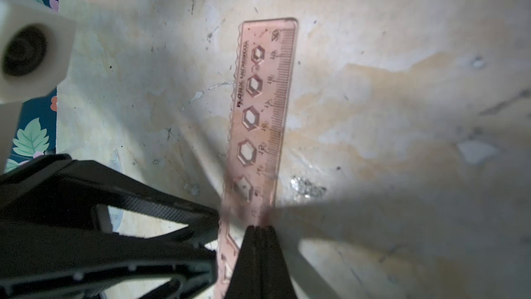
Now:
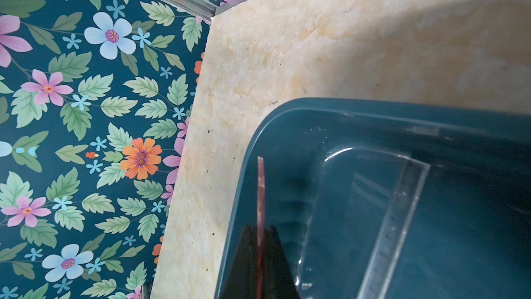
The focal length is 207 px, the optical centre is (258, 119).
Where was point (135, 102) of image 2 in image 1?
out of view
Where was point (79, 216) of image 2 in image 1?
out of view
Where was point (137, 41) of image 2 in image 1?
out of view
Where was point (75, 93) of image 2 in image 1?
out of view
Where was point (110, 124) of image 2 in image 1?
out of view
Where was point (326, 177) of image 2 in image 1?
out of view
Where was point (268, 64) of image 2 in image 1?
out of view
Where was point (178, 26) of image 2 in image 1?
out of view
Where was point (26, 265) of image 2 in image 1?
out of view
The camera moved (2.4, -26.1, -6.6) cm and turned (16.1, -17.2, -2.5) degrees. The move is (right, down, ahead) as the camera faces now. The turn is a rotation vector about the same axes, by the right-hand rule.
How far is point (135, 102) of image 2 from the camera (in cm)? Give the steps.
In image 1: out of view, so can't triangulate
Depth by eye: about 49.4 cm
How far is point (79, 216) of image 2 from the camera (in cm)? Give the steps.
In image 1: out of view, so can't triangulate
Depth by eye: about 47.8 cm
